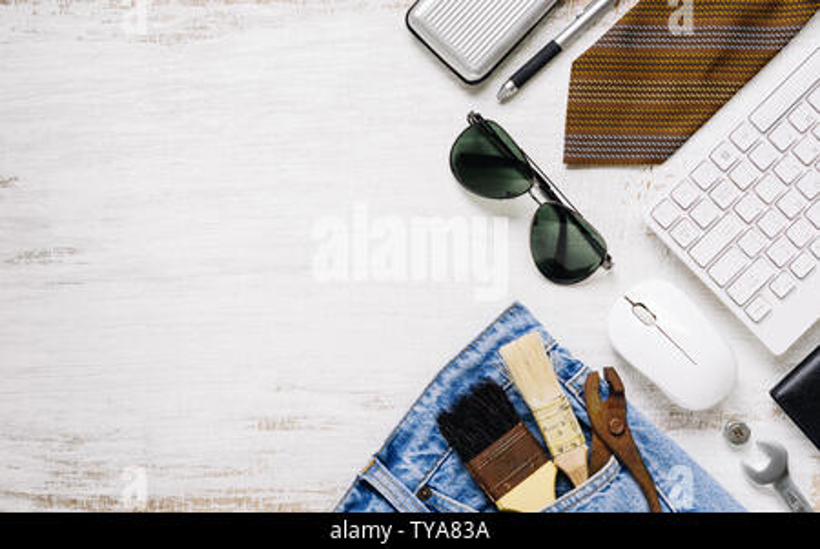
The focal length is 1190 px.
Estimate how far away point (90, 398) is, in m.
0.902
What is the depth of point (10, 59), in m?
0.899
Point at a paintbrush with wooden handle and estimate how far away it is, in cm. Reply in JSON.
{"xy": [547, 403], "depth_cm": 84.4}
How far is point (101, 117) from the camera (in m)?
0.897
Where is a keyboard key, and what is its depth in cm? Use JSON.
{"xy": [717, 239], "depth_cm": 82.2}
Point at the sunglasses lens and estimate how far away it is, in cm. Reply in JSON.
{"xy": [491, 163], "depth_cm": 85.5}
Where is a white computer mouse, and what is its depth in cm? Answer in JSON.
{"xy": [673, 345], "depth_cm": 81.8}
